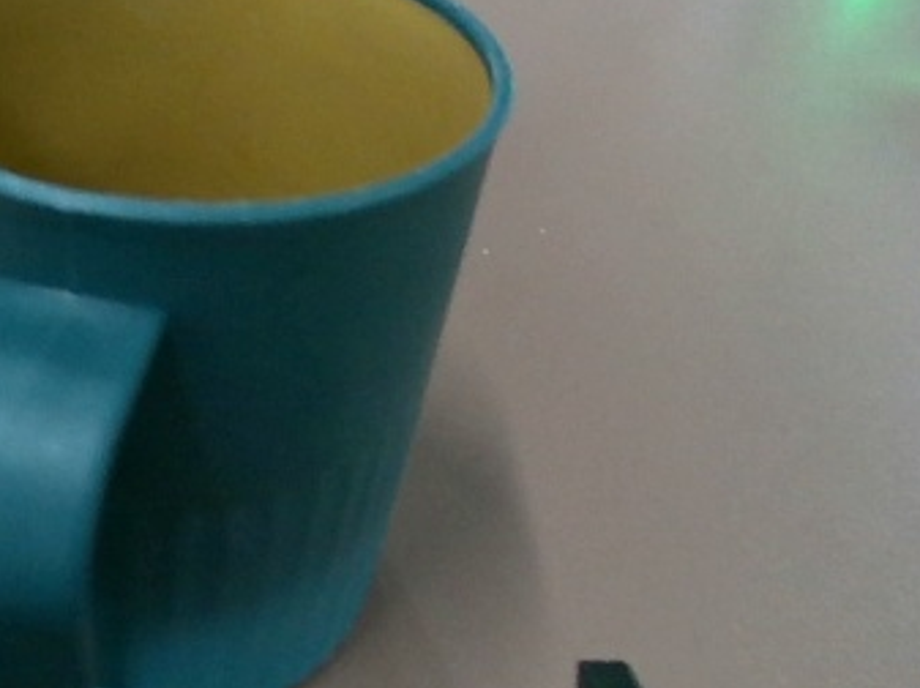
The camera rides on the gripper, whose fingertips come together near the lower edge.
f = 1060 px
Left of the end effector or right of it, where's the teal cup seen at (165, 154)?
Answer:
left
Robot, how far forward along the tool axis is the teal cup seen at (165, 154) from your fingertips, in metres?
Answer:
0.016 metres
